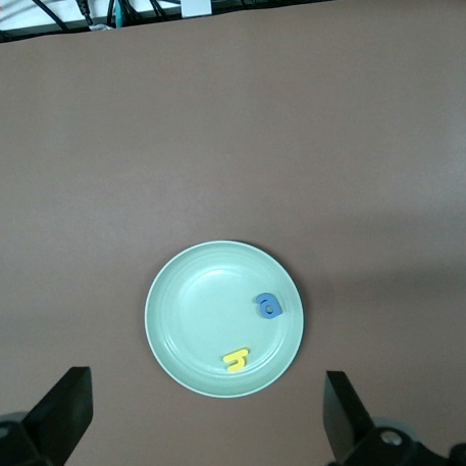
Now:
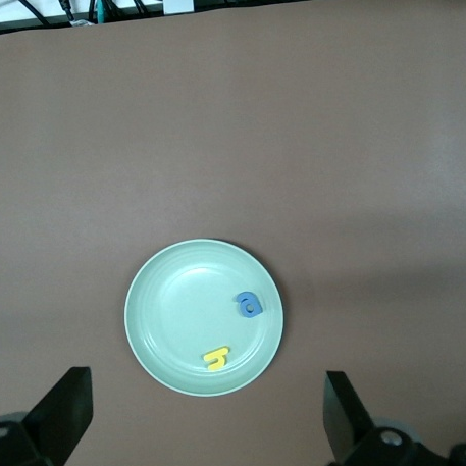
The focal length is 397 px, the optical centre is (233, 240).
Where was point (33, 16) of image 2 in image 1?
[52, 21]
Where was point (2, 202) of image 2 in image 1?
[23, 205]
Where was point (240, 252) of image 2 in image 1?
[259, 253]
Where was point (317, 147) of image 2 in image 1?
[336, 147]
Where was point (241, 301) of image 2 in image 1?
[260, 302]
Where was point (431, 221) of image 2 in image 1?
[452, 221]
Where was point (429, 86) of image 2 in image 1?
[449, 85]
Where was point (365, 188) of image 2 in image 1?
[385, 188]
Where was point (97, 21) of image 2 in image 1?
[115, 25]
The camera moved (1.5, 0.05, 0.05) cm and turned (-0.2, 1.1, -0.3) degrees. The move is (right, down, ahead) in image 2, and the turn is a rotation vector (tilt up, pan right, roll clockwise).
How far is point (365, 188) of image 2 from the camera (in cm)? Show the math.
Match in image 1: (385, 188)
Lens distortion: small
Without the rotation = (385, 188) rotated by (0.2, -1.1, 0.3) degrees = (377, 188)
Parallax in x = 377 - 365 = 12 px
Pixels from centre = 377 - 233 = 144 px
Depth = (focal length * move right - pixels from centre * move ahead) / parallax = (397 * 1.5 - 144 * 0.05) / 12 = (595.5 - 7.2) / 12 = 588.3 / 12 = 49.0 cm
